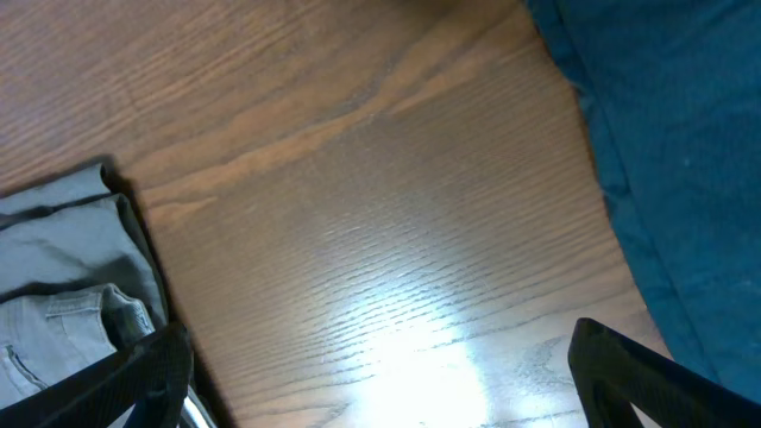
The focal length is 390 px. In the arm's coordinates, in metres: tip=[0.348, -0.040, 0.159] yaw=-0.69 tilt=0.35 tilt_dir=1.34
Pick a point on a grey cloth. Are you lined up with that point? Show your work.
Grey cloth: pixel (73, 239)
Where the gripper would land: (419, 235)
Error right in the image ≈ -0.278 m
Error up in the image ≈ -0.013 m
Image right, in the arm's axes = (cos(yaw), sin(yaw)) = (cos(-0.69), sin(-0.69)) = (0.771, -0.637)
Image up, in the arm's axes = (-sin(yaw), cos(yaw)) = (0.637, 0.771)
Move = error right × image right + error up × image up = -0.278 × (0.771, -0.637) + (-0.013) × (0.637, 0.771) = (-0.223, 0.167) m
Goal = tip + move = (0.348, -0.040) + (-0.223, 0.167) = (0.125, 0.127) m
Length of the move = √((-0.223)² + 0.167²) = 0.279 m
Lined up (within 0.02 m)? 0.279 ≥ 0.02, so no
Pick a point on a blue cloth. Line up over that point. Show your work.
Blue cloth: pixel (656, 58)
Where the gripper would land: (419, 235)
Error right in the image ≈ 0.132 m
Error up in the image ≈ 0.107 m
Image right, in the arm's axes = (cos(yaw), sin(yaw)) = (cos(-0.69), sin(-0.69)) = (0.771, -0.637)
Image up, in the arm's axes = (-sin(yaw), cos(yaw)) = (0.637, 0.771)
Move = error right × image right + error up × image up = 0.132 × (0.771, -0.637) + 0.107 × (0.637, 0.771) = (0.170, -0.002) m
Goal = tip + move = (0.348, -0.040) + (0.170, -0.002) = (0.518, -0.042) m
Length of the move = √(0.170² + (-0.002)²) = 0.170 m
Lined up to begin with (within 0.02 m)? 0.170 ≥ 0.02, so no
